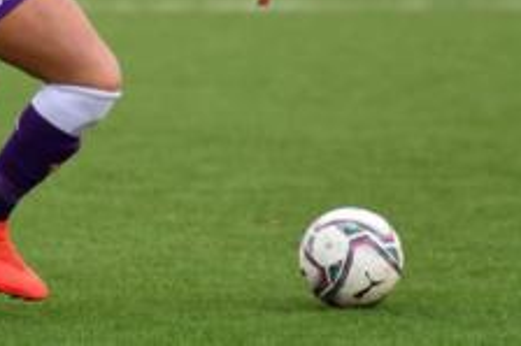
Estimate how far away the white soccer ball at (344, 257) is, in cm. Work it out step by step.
Edge pixels: (297, 258), (405, 259)
Real size: about 31.4 cm
Size in pixels = sqrt((405 - 297)^2 + (259 - 258)^2) = 108 px
Focal length: about 5190 px
Distance from the camera = focal length * real size / size in pixels = 5190 * 31.4 / 108 = 1508.9 cm
